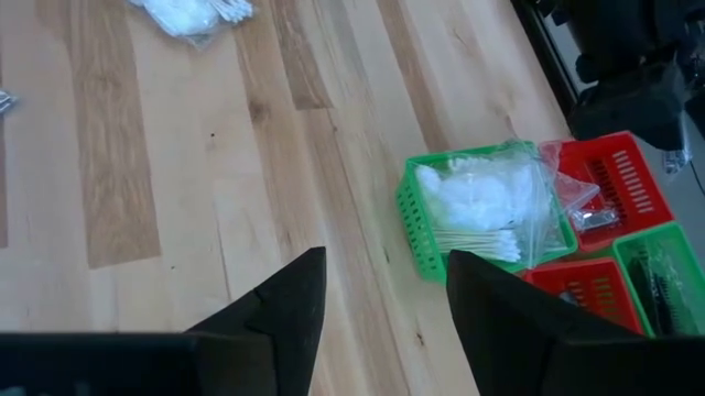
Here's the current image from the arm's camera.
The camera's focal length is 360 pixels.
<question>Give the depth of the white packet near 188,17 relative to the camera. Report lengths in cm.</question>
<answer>32.7</answer>
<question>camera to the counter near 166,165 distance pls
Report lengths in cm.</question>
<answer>29.2</answer>
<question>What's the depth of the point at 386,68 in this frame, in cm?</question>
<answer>40.1</answer>
